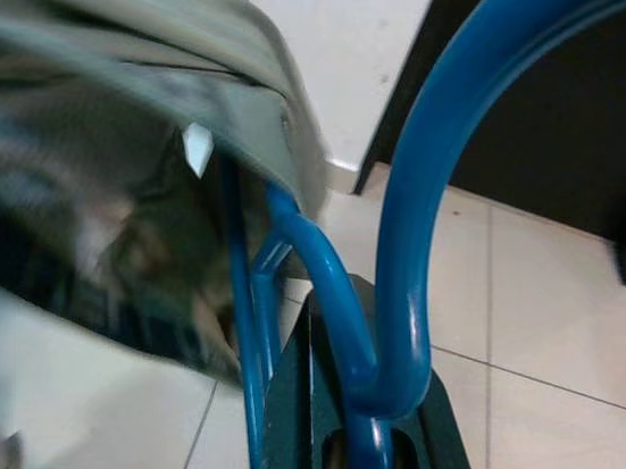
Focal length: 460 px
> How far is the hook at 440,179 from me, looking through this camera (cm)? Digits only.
6.2
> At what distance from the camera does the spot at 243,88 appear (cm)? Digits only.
14.6
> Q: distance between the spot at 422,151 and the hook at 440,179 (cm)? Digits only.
0.5
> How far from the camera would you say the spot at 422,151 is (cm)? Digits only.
6.2
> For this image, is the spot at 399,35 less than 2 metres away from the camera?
Yes
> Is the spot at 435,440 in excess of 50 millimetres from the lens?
Yes
